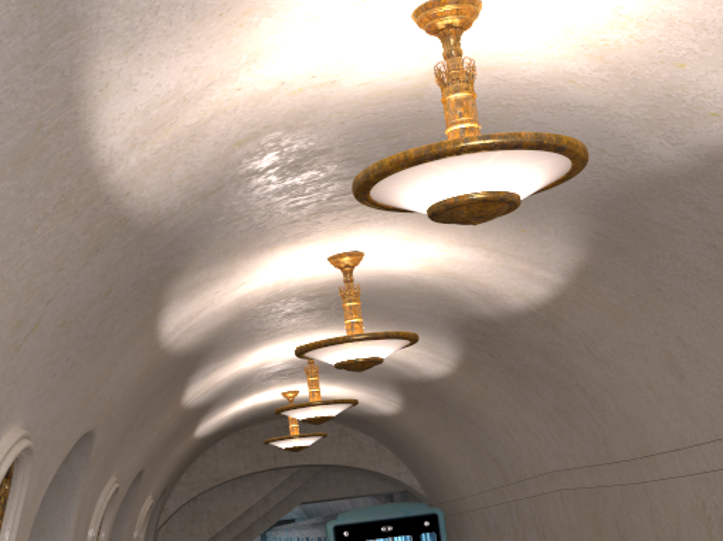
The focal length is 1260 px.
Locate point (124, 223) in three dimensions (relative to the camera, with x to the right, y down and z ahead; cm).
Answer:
(-120, -24, 638)

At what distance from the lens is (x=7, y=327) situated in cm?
590

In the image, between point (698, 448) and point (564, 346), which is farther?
point (564, 346)

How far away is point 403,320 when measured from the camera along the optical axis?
13224mm

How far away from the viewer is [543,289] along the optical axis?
10368 mm

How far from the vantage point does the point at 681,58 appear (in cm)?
594

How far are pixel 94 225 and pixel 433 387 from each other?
10.9 meters

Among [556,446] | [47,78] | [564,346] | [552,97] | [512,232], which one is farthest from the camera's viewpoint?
[556,446]

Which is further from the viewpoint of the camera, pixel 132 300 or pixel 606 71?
pixel 132 300

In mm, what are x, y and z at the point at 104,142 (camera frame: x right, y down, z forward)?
(-1048, -519, 5170)

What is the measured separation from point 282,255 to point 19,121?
539 cm

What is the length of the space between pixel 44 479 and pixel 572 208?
13.5ft

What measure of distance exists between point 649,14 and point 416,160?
1.39 m

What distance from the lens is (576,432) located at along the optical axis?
13.2 m

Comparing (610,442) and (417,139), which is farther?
(610,442)

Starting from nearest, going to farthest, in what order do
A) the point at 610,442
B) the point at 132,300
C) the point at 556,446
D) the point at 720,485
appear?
the point at 132,300 → the point at 720,485 → the point at 610,442 → the point at 556,446

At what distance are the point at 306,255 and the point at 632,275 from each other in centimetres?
254

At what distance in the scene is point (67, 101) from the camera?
4.52 meters

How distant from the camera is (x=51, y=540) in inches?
440

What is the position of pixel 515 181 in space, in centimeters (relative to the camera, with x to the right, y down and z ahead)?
(63, -36, 520)

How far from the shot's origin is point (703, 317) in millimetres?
8763

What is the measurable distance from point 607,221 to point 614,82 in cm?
210

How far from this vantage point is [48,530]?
1116 cm
